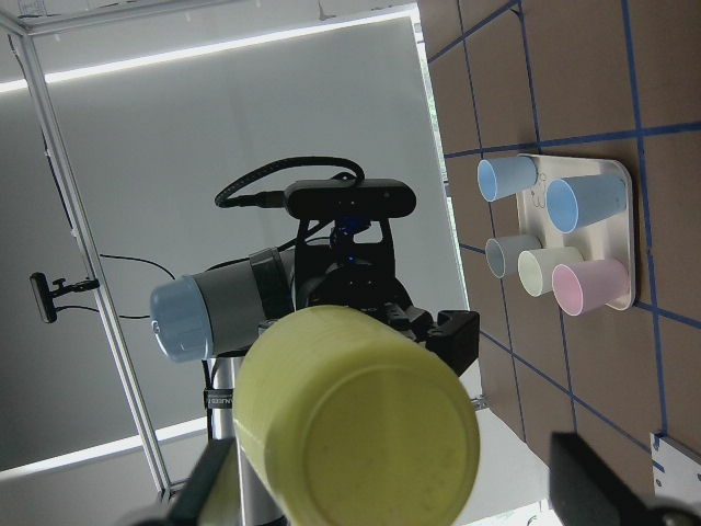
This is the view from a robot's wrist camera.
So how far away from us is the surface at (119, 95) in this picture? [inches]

87.6 in.

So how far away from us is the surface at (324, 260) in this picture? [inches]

12.9 in.

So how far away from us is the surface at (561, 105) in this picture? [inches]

30.9 in.

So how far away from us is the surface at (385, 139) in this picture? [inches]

96.7 in.

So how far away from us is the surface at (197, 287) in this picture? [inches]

14.9 in.

